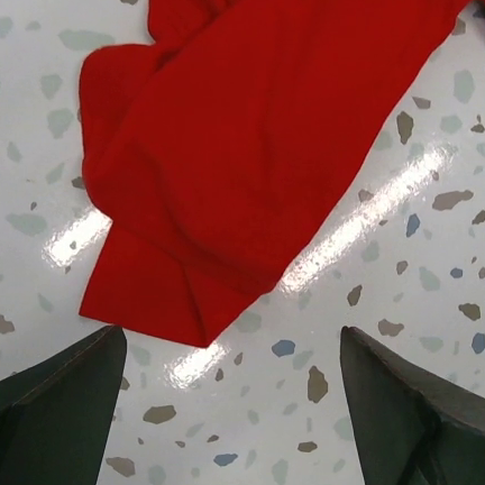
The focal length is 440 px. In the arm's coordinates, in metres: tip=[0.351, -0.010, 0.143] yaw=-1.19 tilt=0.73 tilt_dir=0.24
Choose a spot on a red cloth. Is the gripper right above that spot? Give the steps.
Red cloth: at (229, 130)
Where the gripper would land: (213, 276)
Error right in the image ≈ 0.009 m
Error up in the image ≈ 0.088 m
Image right, in the arm's axes = (cos(yaw), sin(yaw)) = (cos(-1.19), sin(-1.19)) = (0.372, -0.928)
Image up, in the arm's axes = (-sin(yaw), cos(yaw)) = (0.928, 0.372)
Move = error right × image right + error up × image up = 0.009 × (0.372, -0.928) + 0.088 × (0.928, 0.372) = (0.085, 0.024) m
Target = tip + move = (0.351, -0.010) + (0.085, 0.024) = (0.436, 0.014) m
Length of the move = √(0.085² + 0.024²) = 0.088 m
Lined up (within 0.02 m)? 0.088 ≥ 0.02, so no
